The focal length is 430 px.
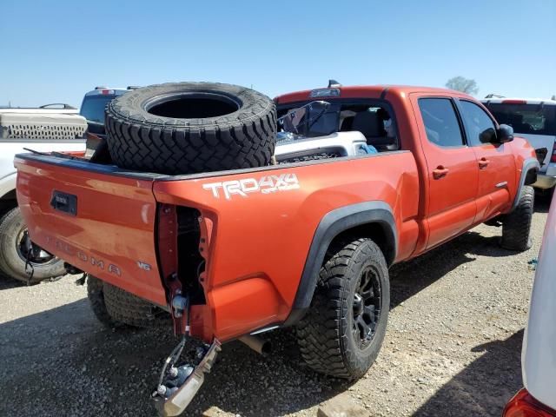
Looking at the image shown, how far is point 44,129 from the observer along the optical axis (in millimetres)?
4625

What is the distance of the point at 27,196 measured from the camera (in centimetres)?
265

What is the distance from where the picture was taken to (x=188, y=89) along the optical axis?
2.64 meters

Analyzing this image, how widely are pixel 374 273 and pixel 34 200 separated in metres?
2.11

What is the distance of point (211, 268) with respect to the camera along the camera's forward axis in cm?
181

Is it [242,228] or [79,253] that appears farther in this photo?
[79,253]

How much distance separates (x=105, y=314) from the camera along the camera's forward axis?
10.8ft

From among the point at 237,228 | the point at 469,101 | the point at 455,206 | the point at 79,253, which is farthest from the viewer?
the point at 469,101

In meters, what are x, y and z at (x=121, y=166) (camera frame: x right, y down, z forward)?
(-0.81, -0.22, 2.24)

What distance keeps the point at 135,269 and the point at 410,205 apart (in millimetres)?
1965

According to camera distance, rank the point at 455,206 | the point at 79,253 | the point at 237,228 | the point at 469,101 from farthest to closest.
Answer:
the point at 469,101 → the point at 455,206 → the point at 79,253 → the point at 237,228

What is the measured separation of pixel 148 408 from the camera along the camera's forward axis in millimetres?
2498

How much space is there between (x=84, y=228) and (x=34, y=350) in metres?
1.50

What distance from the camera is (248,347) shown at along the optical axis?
311cm

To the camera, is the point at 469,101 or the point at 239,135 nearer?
the point at 239,135

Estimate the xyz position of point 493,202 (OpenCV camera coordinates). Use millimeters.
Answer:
(2186, -57, 4402)

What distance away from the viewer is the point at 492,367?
287 cm

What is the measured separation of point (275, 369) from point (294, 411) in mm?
414

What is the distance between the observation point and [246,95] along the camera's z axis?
8.27 ft

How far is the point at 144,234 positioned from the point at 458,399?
79.8 inches

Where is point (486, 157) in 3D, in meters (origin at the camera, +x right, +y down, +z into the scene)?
(1.97, -0.48, 4.12)

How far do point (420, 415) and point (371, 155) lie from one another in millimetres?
1543

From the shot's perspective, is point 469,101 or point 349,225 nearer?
point 349,225
